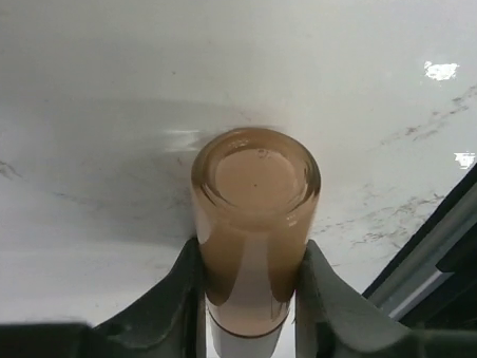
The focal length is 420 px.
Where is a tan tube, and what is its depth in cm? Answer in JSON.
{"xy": [256, 180], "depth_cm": 9.9}
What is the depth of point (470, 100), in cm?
11.4
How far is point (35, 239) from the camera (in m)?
0.131
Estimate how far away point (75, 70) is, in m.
0.086
